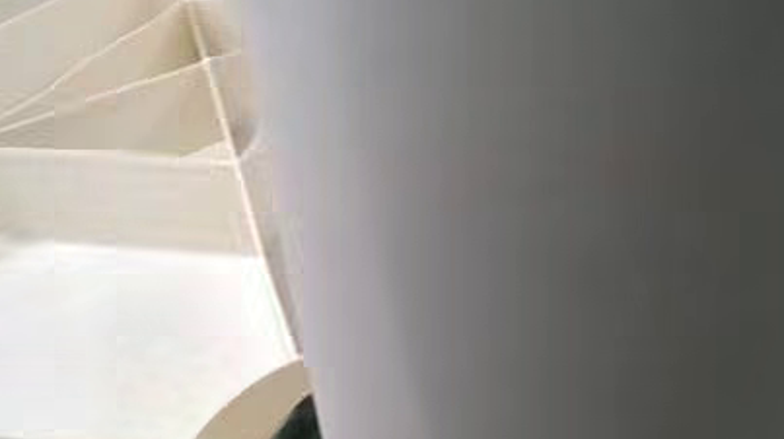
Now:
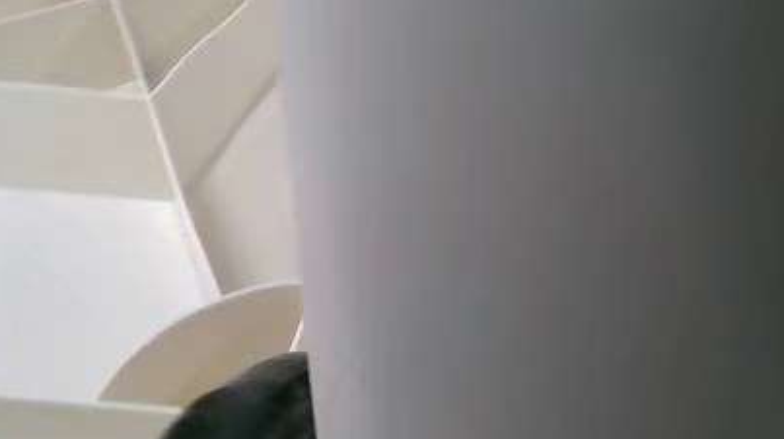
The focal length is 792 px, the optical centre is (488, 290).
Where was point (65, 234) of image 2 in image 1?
[158, 294]
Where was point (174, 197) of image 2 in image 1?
[257, 257]
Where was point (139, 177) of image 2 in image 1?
[226, 238]
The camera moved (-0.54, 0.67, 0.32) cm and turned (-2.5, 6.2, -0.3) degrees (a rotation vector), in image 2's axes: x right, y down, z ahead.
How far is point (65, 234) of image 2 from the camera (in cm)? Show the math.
Same point in image 1: (158, 294)
Lens distortion: small
Corrected for the turn = (158, 294) rotated by (2.5, -6.2, 0.3) degrees = (52, 257)
Shift in y = 257 - 234 = 23 px
Pixels from centre = 257 - 290 = -33 px
Depth = (focal length × move down - pixels from centre × move ahead) / shift = (792 × 0.67 - (-33) × 0.32) / 23 = (530.64 - (-10.56)) / 23 = 541.2 / 23 = 23.5 cm
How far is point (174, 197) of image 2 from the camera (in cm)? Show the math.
Same point in image 1: (257, 257)
Lens distortion: small
Corrected for the turn = (257, 257) rotated by (2.5, -6.2, 0.3) degrees = (160, 219)
Shift in y = 219 - 197 = 22 px
Pixels from centre = 219 - 290 = -71 px
Depth = (focal length × move down - pixels from centre × move ahead) / shift = (792 × 0.67 - (-71) × 0.32) / 22 = (530.64 - (-22.72)) / 22 = 553.36 / 22 = 25.2 cm
